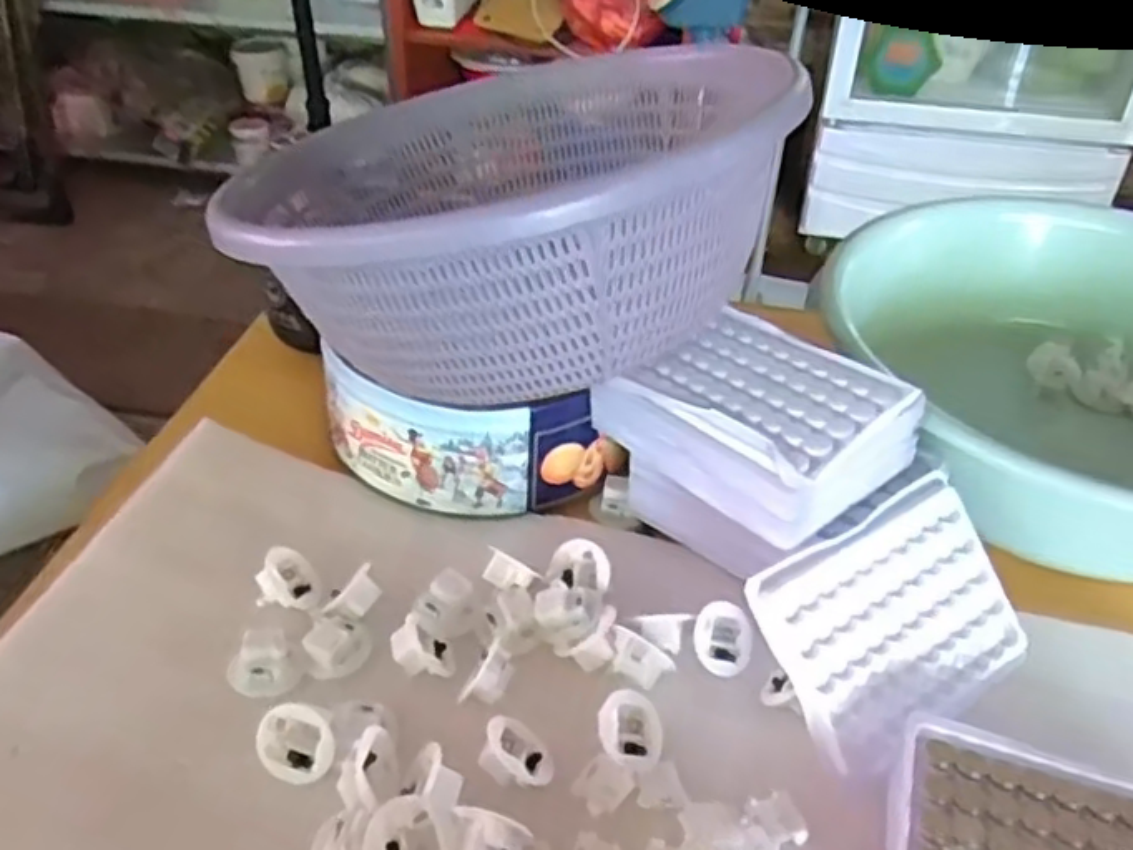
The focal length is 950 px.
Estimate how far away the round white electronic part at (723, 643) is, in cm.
43.4
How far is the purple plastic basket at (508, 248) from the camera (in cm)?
48.8
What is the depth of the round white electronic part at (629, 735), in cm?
39.6
